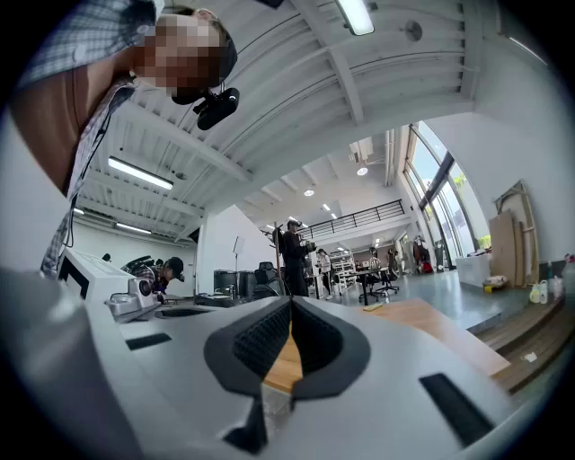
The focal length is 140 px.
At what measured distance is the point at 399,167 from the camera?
14.289 feet

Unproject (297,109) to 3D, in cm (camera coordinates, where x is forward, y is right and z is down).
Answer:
(134.3, 8.9, -149.9)

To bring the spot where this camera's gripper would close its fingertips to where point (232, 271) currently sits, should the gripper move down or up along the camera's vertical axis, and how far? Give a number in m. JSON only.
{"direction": "down", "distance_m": 0.977}

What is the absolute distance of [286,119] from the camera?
1476 mm

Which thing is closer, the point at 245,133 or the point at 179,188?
the point at 245,133

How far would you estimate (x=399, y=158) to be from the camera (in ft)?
12.882

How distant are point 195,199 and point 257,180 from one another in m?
1.750

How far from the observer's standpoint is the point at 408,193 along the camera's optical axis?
4.305 metres

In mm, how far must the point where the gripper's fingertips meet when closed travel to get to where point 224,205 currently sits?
3067

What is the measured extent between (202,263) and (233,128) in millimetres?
2736

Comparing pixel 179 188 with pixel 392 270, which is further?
pixel 392 270

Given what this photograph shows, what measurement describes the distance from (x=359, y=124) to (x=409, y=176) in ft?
15.876

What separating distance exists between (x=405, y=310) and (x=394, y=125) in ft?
6.804

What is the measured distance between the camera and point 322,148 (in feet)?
5.423

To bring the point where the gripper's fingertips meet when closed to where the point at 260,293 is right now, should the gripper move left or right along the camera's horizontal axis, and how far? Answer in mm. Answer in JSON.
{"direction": "left", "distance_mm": 271}

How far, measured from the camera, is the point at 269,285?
1.365 meters

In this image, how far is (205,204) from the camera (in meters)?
3.014

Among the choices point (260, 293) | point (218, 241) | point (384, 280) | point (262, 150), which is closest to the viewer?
point (260, 293)

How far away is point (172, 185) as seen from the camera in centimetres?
174.3

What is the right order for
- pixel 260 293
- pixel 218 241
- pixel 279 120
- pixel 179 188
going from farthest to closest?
pixel 218 241, pixel 179 188, pixel 279 120, pixel 260 293

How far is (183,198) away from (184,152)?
1.417 metres

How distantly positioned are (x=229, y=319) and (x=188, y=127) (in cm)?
228.8

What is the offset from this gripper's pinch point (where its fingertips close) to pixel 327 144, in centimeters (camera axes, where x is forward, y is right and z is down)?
(150.2, 50.1, -121.2)

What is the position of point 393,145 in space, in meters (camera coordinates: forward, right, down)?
(3.686, 3.708, -3.071)

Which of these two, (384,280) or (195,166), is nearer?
(195,166)

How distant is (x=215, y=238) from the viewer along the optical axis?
10.507ft

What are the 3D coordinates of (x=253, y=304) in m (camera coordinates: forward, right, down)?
(0.089, -0.026, 0.053)
